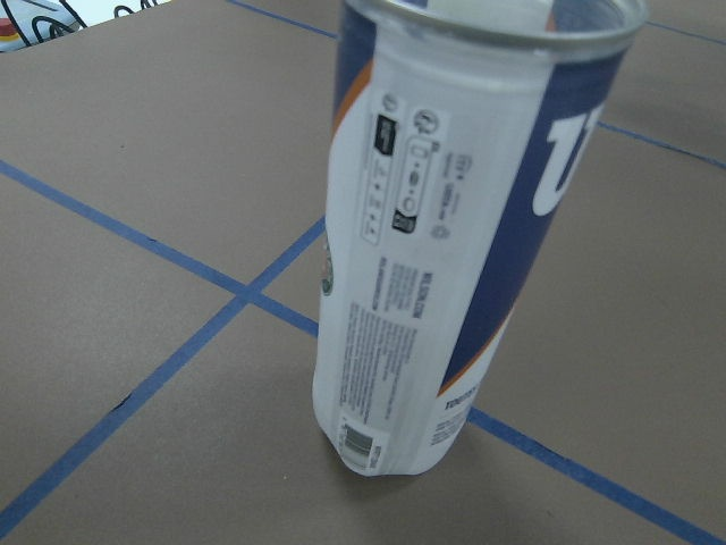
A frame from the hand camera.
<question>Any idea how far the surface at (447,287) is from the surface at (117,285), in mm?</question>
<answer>245 mm</answer>
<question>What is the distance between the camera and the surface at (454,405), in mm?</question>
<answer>209 mm</answer>
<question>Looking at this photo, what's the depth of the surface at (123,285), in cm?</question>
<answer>32.5 cm</answer>
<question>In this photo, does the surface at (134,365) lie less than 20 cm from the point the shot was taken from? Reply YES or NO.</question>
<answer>NO</answer>
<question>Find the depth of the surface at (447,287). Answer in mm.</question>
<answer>155 mm</answer>
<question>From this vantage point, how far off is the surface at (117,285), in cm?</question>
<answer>32.5 cm</answer>
